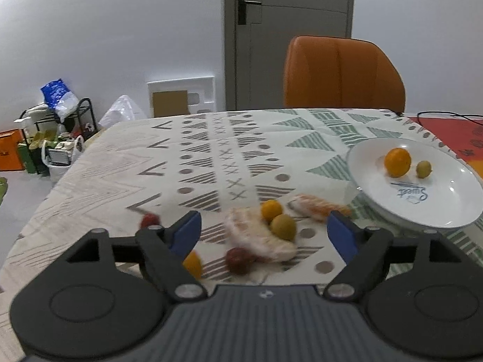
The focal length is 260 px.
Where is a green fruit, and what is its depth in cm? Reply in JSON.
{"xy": [282, 226], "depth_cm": 24.8}
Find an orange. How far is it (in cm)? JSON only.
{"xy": [399, 158], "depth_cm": 33.2}
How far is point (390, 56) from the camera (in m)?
1.277
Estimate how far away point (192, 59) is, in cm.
156.4
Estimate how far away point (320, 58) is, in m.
0.783
